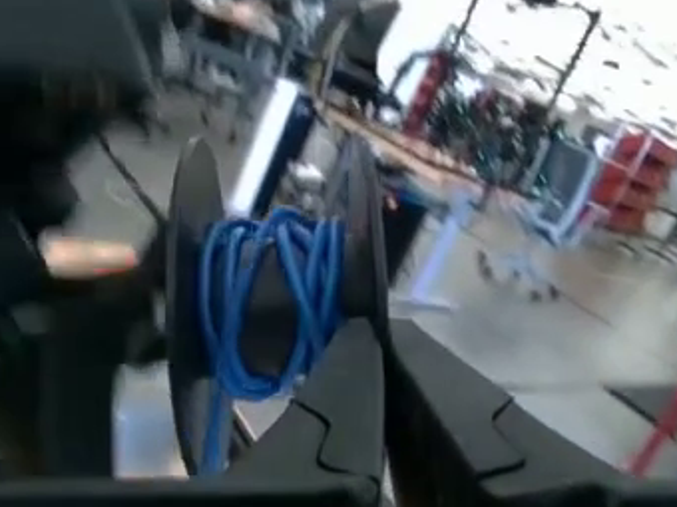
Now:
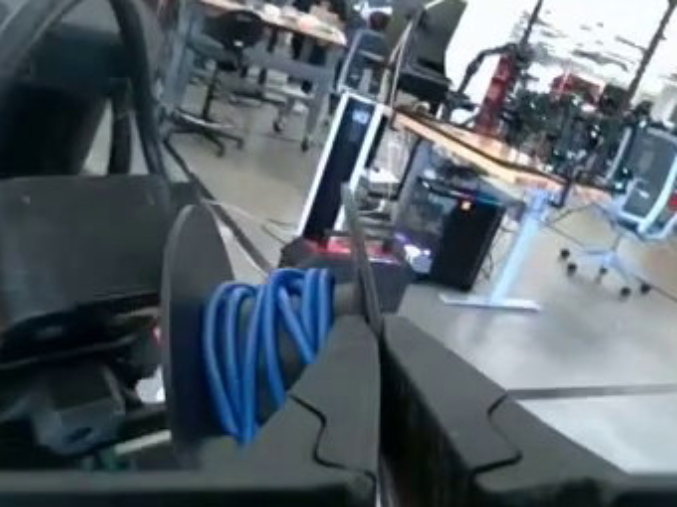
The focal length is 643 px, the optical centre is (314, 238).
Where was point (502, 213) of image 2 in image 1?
[426, 214]
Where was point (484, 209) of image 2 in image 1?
[410, 209]
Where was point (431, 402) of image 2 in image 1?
on the gripper
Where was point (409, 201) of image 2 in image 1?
[335, 198]
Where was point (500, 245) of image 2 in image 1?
[422, 245]
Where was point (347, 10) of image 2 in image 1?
[280, 6]
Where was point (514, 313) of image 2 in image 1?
[432, 313]
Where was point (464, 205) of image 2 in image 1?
[391, 204]
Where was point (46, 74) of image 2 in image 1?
moved
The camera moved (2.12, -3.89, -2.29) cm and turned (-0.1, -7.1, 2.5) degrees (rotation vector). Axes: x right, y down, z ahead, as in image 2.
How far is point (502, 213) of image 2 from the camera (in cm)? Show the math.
In image 1: (426, 214)
Lens distortion: small
Without the rotation = (426, 214) rotated by (0.1, 7.1, -2.5) degrees = (509, 205)
Disparity in y = 205 − 213 = -8 px, too small to triangulate
Estimated depth ≈ 338.3 cm
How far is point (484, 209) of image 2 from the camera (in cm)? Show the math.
In image 1: (410, 209)
Lens distortion: small
Without the rotation = (410, 209) rotated by (0.1, 7.1, -2.5) degrees = (492, 201)
Disparity in x = 492 − 484 = 8 px, too small to triangulate
Estimated depth ≈ 337.9 cm
